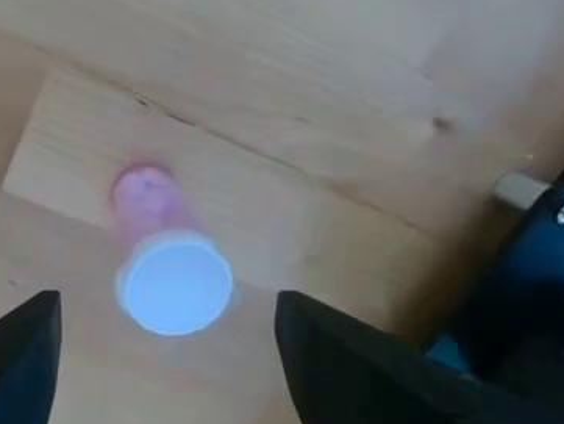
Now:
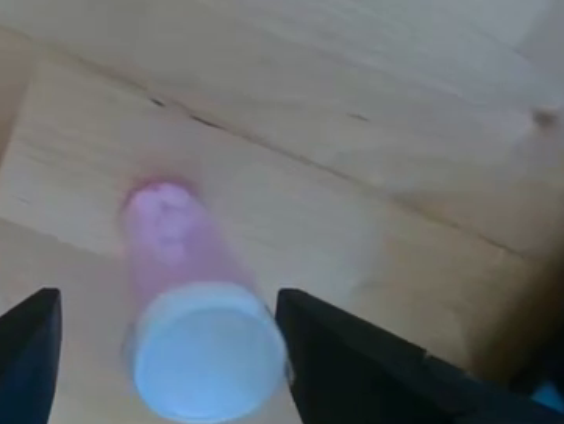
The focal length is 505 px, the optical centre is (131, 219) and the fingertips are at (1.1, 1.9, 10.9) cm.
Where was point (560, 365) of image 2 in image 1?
[458, 324]
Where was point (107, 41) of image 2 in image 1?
[102, 52]
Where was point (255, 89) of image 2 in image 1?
[219, 95]
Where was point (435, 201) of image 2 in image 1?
[360, 188]
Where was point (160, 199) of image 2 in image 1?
[144, 180]
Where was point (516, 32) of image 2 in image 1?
[417, 57]
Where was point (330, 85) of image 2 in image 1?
[277, 93]
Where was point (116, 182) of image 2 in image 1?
[108, 166]
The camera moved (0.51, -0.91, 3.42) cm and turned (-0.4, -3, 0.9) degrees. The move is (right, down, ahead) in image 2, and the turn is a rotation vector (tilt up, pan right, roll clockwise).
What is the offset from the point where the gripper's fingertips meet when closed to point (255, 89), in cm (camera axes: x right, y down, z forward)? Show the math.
Match in image 1: (219, 95)
Lens distortion: small
With the camera's turn undone = (219, 95) rotated by (0.4, 3, -0.9) degrees = (245, 88)
Shift in x = 245 - 255 = -10 px
Pixels from centre = 245 - 131 = 114 px
Depth = (focal length * move right - pixels from centre * move ahead) / shift = (505 * 0.51 - 114 * 3.42) / (-10) = (257.55 - 389.88) / (-10) = -132.33 / (-10) = 13.2 cm
Right of the camera = (x - centre x) * depth / focal length = (255 - 131) * 13.2 / 505 = 3.2 cm
Down from the camera = (y - centre y) * depth / focal length = (89 - 219) * 13.2 / 505 = -3.4 cm
From the fingertips = (right, down, depth) - fingertips = (3.2, -3.4, 13.2) - (1.1, 1.9, 10.9) = (2.1, -5.3, 2.3) cm
Would the fingertips close on that exact spot? no
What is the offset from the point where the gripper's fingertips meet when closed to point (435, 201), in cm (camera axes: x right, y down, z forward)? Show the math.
Match in image 1: (360, 188)
Lens distortion: small
With the camera's turn undone = (360, 188) rotated by (0.4, 3, -0.9) degrees = (392, 180)
Shift in x = 392 - 435 = -43 px
Pixels from centre = 392 - 131 = 261 px
Depth = (focal length * move right - pixels from centre * move ahead) / shift = (505 * 0.51 - 261 * 3.42) / (-43) = (257.55 - 892.62) / (-43) = -635.07 / (-43) = 14.8 cm
Right of the camera = (x - centre x) * depth / focal length = (435 - 131) * 14.8 / 505 = 8.9 cm
Down from the camera = (y - centre y) * depth / focal length = (201 - 219) * 14.8 / 505 = -0.5 cm
From the fingertips = (right, down, depth) - fingertips = (8.9, -0.5, 14.8) - (1.1, 1.9, 10.9) = (7.8, -2.4, 3.9) cm
Would the fingertips close on that exact spot? no
